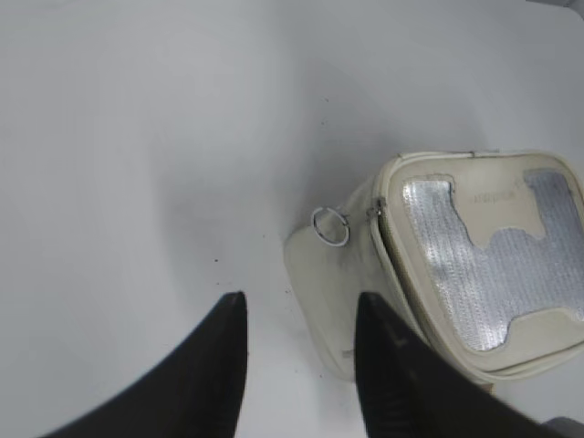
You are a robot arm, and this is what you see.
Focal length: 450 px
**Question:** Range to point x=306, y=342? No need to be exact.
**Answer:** 14 inches

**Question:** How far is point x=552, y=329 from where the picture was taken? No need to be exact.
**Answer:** 11 inches

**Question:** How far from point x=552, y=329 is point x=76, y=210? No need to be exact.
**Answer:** 13 inches

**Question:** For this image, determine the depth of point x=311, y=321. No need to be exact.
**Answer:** 14 inches

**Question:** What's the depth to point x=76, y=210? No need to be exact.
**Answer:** 13 inches

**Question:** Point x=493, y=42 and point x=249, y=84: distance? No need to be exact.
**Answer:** 16 inches

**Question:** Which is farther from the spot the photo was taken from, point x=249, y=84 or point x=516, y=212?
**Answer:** point x=249, y=84

